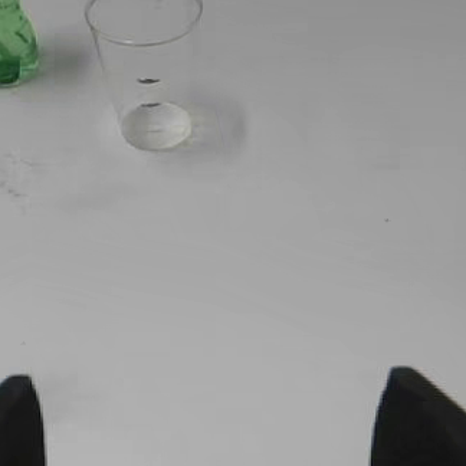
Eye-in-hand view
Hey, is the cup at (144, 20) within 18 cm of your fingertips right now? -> no
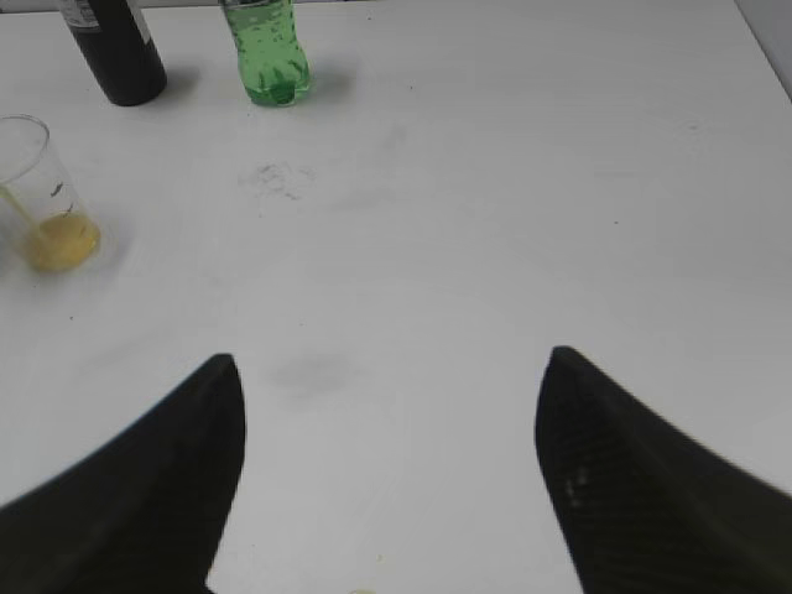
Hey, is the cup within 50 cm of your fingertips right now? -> yes
